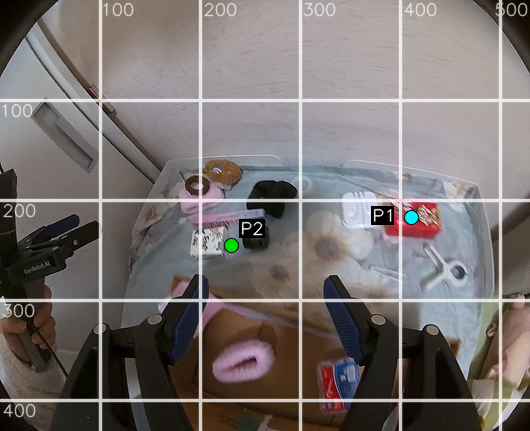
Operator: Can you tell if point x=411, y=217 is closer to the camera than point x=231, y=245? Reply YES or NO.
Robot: YES
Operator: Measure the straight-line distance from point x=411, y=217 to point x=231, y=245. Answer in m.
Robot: 0.271 m
